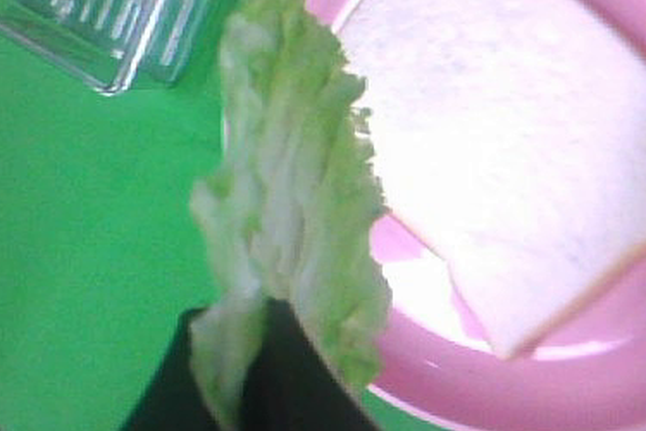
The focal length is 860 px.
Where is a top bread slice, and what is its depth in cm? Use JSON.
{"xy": [540, 157], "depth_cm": 29.6}
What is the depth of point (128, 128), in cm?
42.0
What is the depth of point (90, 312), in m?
0.43
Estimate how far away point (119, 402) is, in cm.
41.6
